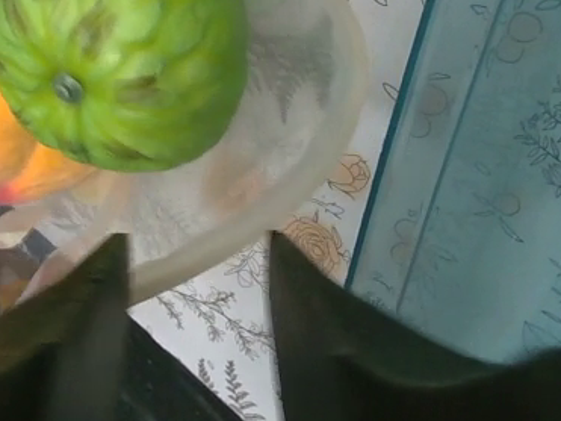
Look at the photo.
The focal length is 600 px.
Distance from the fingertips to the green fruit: 2.3 inches.
